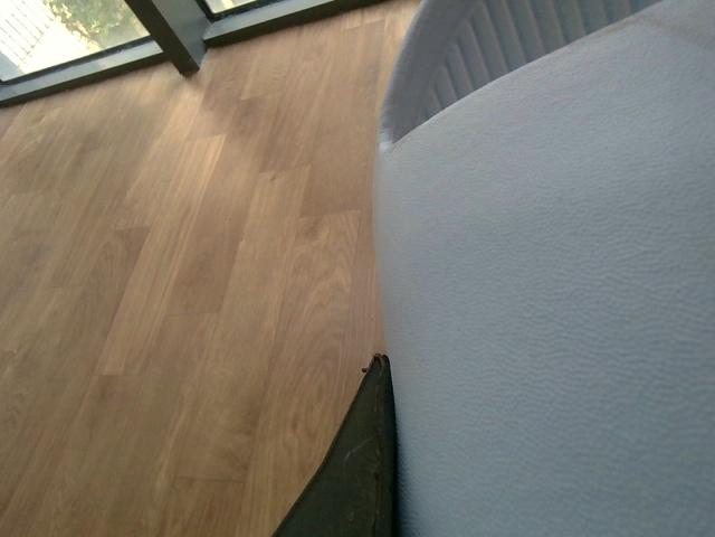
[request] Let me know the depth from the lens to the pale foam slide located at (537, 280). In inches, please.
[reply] 2.4 inches
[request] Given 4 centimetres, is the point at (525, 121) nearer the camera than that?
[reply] no
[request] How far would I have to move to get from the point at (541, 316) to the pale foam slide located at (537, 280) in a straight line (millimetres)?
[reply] 5 millimetres
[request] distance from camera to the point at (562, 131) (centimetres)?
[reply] 6.4 centimetres
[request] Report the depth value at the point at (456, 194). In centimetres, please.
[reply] 7.1 centimetres
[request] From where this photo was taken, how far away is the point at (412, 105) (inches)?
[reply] 3.8 inches
